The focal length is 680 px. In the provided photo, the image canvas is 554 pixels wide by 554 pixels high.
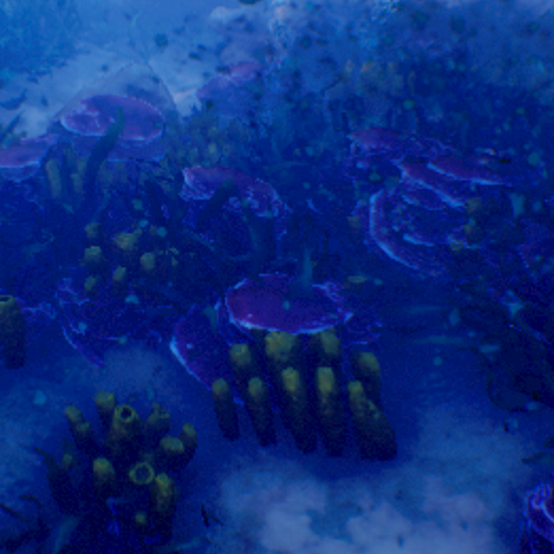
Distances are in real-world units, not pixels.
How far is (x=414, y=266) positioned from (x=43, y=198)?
3.91 metres

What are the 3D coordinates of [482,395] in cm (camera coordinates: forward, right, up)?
(497, 137, -80)

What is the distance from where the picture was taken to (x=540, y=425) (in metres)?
4.66

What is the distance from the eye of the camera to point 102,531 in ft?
14.0

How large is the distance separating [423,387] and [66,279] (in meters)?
3.03

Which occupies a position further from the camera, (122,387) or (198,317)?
(198,317)

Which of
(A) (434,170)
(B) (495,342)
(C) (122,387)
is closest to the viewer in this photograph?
(B) (495,342)

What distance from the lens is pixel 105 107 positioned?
8.16m

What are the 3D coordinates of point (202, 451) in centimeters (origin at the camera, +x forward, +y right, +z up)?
(491, -57, -124)

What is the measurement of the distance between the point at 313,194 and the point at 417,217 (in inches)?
56.2

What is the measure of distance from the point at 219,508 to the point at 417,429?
4.75 ft

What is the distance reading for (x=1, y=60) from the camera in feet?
30.2

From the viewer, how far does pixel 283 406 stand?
467 cm

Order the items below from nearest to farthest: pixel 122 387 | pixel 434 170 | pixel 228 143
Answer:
1. pixel 122 387
2. pixel 434 170
3. pixel 228 143

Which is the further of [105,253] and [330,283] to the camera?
[105,253]

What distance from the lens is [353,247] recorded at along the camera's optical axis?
6.36 metres

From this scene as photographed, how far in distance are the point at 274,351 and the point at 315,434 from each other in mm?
756

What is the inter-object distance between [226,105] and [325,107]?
58.5 inches

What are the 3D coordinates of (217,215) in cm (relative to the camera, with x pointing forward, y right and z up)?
(647, -61, 60)

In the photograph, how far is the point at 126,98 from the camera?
27.4 feet

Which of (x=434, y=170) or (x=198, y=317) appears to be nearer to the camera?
(x=198, y=317)

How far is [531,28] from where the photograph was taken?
12.3m

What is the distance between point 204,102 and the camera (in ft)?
32.6
